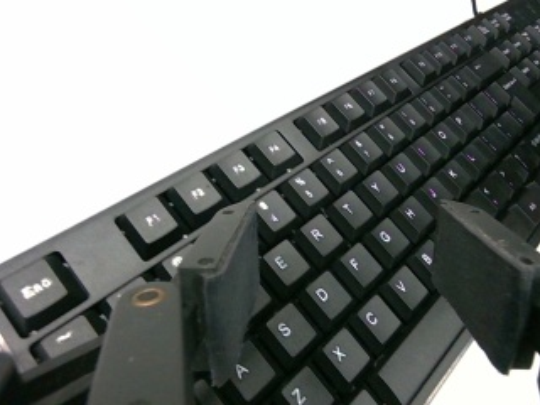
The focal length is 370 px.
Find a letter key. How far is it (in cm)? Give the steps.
Location: (356, 286)
Edges: (343, 255), (370, 281)
Span in pixels = sqrt((370 - 343)^2 + (281 - 255)^2) = 37 px
True span ≈ 1.4 cm
Depth = focal length * true span / span in pixels = 370 * 1.4 / 37 = 14.0 cm
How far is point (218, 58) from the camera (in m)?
0.201
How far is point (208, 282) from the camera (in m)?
0.068
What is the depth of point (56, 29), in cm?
17.9
